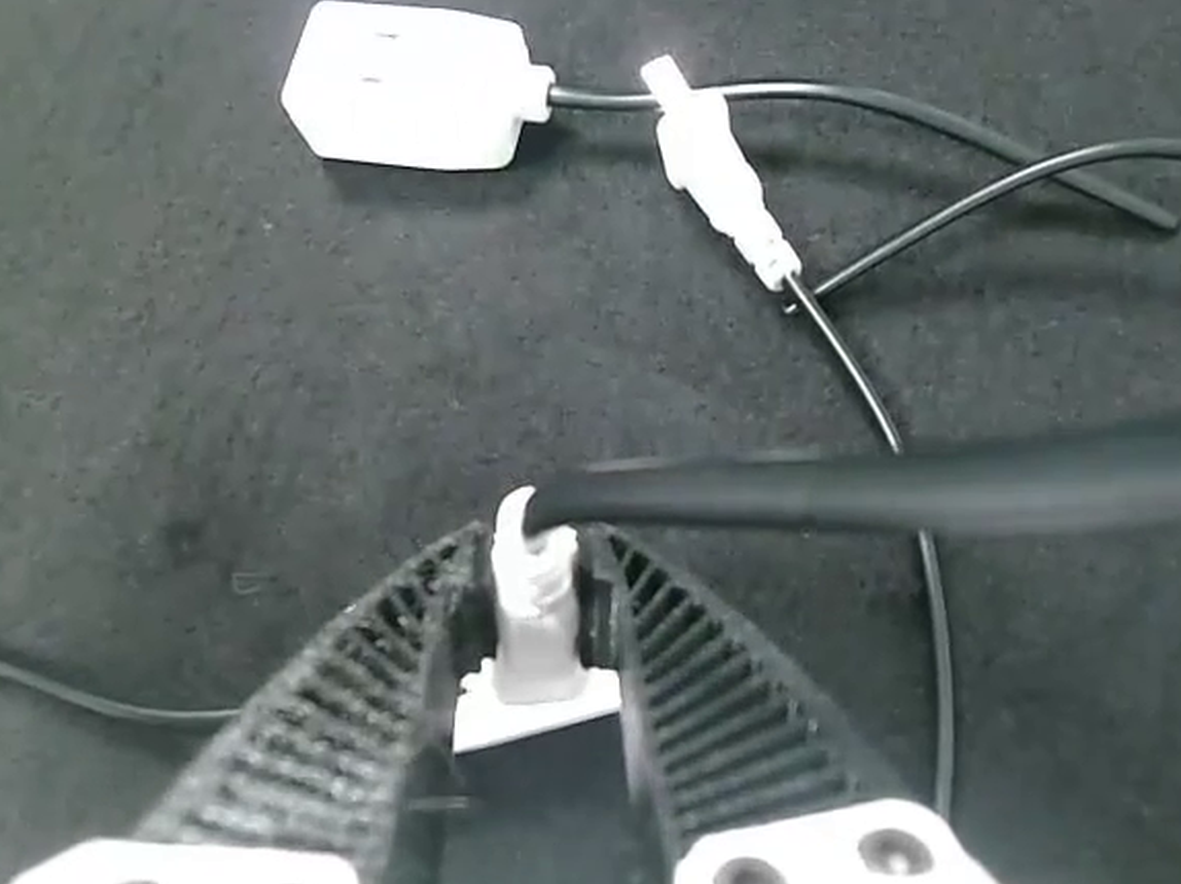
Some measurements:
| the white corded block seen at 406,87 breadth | 1.3 inches |
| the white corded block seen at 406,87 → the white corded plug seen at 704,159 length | 2.6 inches |
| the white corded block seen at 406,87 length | 2.3 inches |
